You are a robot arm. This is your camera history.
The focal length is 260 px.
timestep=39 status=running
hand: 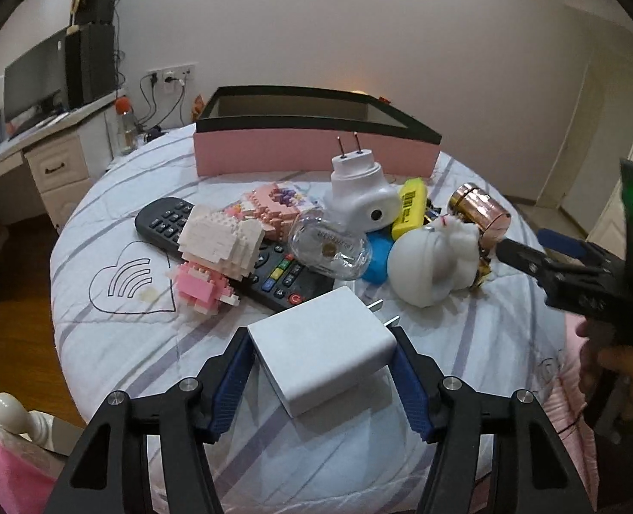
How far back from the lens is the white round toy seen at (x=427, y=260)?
133 millimetres
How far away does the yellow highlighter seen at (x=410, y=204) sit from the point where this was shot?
195 millimetres
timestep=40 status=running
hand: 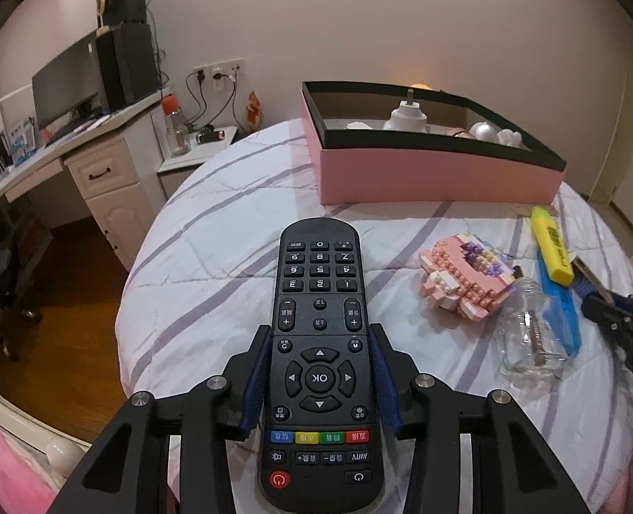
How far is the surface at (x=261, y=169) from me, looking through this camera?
239 millimetres
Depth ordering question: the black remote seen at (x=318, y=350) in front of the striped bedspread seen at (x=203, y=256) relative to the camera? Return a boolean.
true
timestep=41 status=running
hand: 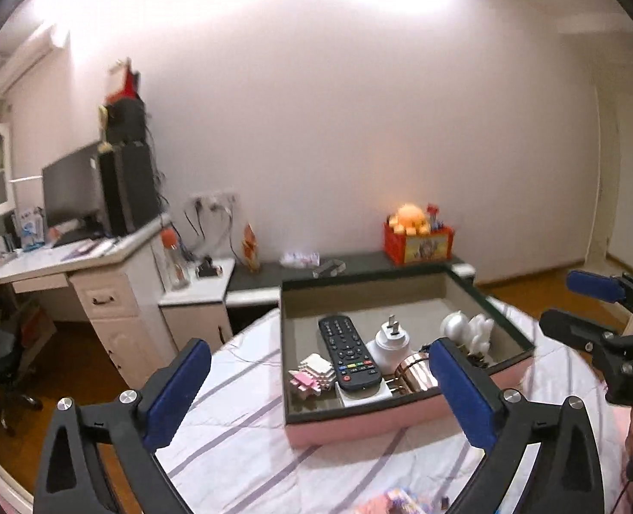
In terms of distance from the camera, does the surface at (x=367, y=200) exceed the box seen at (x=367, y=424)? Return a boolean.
true
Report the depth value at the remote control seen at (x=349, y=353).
279 millimetres
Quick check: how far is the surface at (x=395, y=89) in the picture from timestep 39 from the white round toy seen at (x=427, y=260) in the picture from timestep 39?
1558 millimetres
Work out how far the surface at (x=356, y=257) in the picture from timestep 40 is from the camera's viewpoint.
140 millimetres
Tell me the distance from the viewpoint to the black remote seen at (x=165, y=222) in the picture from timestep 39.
160 millimetres
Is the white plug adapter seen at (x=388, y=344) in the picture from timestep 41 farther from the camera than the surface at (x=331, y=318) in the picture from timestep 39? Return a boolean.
true
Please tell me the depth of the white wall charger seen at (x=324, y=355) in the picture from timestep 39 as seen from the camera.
93 millimetres
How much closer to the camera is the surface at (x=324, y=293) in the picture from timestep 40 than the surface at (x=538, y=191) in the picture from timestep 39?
2131 millimetres
